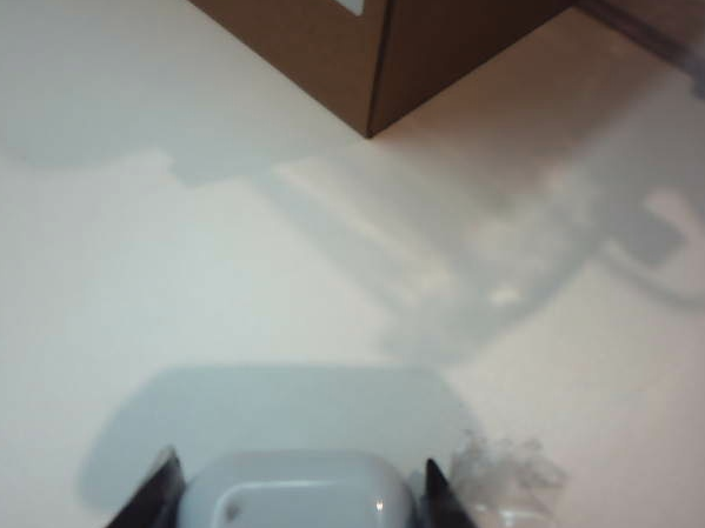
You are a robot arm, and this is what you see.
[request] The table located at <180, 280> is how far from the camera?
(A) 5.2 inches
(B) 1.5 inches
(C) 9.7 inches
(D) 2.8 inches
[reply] A
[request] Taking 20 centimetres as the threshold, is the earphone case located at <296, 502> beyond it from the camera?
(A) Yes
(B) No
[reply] B
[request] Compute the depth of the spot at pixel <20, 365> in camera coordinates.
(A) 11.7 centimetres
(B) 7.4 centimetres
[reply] A
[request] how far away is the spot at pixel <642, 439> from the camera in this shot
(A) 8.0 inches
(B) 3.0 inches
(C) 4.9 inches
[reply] C
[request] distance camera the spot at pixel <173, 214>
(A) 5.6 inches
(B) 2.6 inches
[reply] A
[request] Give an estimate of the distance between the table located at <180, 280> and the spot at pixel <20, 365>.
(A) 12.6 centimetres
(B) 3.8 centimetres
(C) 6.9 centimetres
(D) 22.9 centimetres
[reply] B
